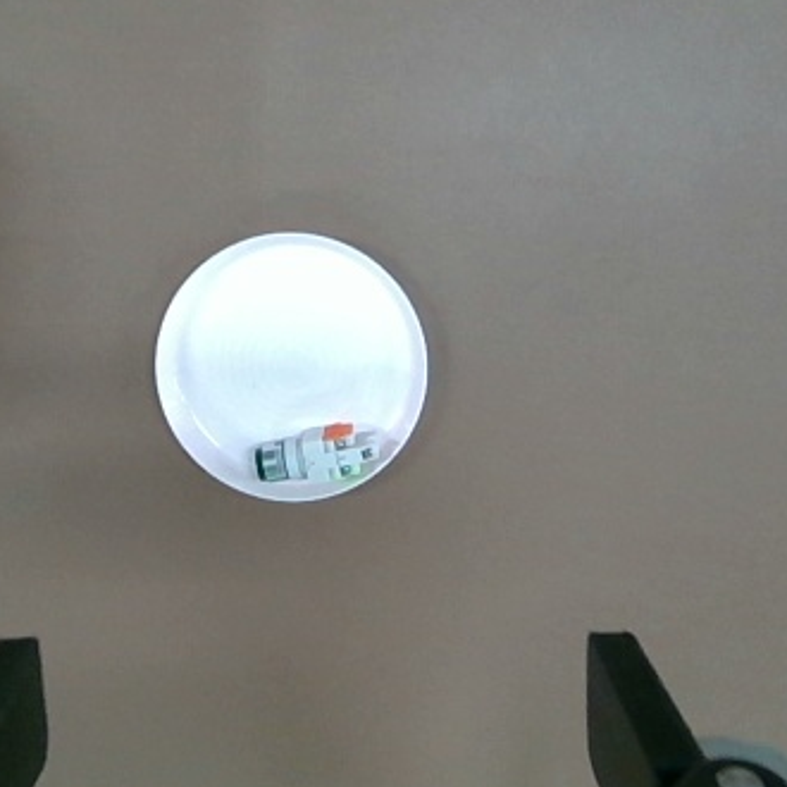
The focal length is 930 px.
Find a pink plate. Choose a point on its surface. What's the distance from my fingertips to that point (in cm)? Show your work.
Where the fingertips would meet: at (316, 652), depth ≈ 16.4 cm
Pink plate: at (292, 363), depth ≈ 63.9 cm
Ahead = object depth - fingertip depth = 63.9 - 16.4 = 47.5 cm
Right of the fingertips ≈ -4.8 cm
Down from the fingertips ≈ -2.7 cm
Distance = √(ahead² + right² + down²) = √(47.5² + (-4.8)² + (-2.7)²) = 47.8 cm
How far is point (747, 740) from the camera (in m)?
0.667
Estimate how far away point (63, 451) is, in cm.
65.3
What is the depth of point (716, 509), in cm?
64.8
